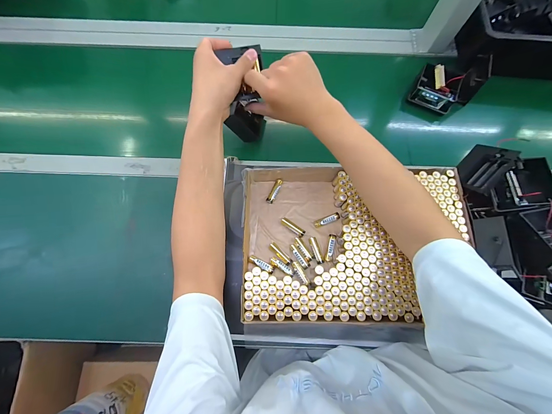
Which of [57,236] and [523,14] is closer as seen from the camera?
[57,236]

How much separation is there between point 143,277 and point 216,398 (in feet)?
0.889

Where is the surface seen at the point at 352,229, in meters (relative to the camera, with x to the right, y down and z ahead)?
(0.129, 0.037, 0.400)

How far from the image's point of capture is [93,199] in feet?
1.525

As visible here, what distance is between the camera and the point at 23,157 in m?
0.487

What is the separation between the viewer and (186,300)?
31.9 centimetres

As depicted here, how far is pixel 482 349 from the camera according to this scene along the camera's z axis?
0.222 m

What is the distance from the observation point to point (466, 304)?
244mm

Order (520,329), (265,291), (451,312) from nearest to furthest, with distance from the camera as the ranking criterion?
(520,329), (451,312), (265,291)

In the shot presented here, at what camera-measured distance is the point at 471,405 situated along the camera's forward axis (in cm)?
20.8

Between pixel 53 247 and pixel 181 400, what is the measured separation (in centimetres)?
39.7

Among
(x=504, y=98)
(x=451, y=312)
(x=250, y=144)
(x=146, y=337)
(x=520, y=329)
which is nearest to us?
(x=520, y=329)

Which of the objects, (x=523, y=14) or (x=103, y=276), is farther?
(x=523, y=14)

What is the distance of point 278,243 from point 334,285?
0.400 ft

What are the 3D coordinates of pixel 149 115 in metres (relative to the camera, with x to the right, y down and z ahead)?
(-0.627, -0.453, 1.182)

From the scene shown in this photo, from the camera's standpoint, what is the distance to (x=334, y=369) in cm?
34.7

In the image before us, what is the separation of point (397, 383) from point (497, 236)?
279mm

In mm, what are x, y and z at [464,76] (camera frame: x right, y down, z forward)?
(419, -290, 528)

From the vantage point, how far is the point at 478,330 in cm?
22.9

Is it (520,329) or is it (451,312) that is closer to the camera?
(520,329)

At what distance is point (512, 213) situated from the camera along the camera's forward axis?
387mm

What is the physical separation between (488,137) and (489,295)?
17.50 inches
